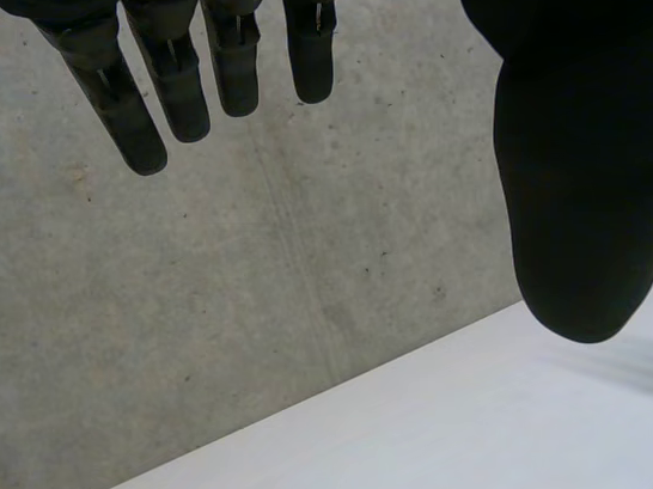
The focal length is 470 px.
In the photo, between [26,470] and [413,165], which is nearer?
[26,470]

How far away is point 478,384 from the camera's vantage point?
22.65 inches

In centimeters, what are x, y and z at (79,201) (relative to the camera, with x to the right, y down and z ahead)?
(-32.4, -5.6, 61.1)

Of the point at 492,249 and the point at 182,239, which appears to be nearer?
the point at 182,239

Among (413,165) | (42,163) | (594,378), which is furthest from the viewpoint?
(413,165)

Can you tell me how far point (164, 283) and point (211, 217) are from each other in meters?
0.114

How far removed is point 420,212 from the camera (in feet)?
2.548

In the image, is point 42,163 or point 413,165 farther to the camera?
point 413,165

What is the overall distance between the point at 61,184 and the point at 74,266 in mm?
107

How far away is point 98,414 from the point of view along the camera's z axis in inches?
24.25

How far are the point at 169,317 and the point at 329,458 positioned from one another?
292 mm

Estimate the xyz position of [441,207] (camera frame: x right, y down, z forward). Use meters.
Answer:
(0.193, -0.062, 0.789)

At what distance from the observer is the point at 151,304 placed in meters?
0.639

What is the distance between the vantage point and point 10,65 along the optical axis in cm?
58.7

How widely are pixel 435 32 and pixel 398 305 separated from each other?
45.5 centimetres

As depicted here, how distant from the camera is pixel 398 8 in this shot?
2.510ft

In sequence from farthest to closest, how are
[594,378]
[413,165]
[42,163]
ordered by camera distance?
[413,165] > [42,163] > [594,378]

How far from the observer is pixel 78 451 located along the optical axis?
60.8cm

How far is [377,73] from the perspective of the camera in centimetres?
75.2

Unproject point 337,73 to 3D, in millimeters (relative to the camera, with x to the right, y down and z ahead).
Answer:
(17, -263, 730)

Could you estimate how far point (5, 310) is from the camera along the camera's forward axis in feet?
1.911

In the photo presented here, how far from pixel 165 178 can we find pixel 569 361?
0.570 meters

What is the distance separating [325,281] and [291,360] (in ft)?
0.429
